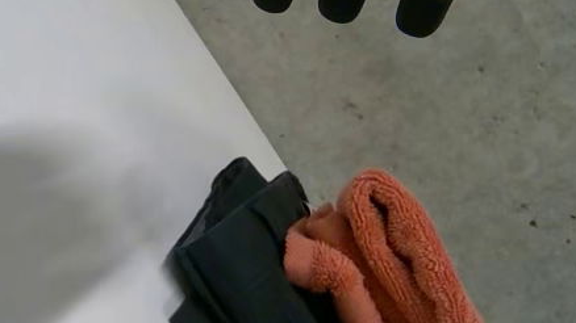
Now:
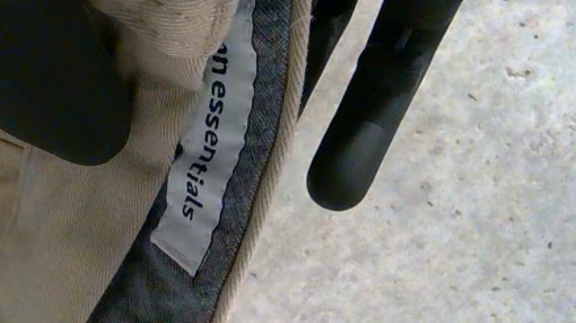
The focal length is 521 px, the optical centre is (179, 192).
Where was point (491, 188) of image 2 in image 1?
out of view
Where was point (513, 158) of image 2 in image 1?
out of view
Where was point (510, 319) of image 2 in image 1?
out of view
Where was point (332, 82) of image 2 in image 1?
out of view
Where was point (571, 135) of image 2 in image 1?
out of view
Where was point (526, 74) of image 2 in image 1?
out of view
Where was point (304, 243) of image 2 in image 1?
out of view
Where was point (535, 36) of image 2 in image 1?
out of view
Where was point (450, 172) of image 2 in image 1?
out of view
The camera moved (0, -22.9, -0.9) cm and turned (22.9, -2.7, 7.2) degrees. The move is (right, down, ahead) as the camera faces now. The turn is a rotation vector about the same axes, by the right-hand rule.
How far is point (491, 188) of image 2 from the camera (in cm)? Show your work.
Match in image 1: out of view, so can't triangulate
Depth by eye ≈ 60.6 cm
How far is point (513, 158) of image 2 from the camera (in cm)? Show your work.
Match in image 1: out of view, so can't triangulate
Depth by eye ≈ 60.0 cm
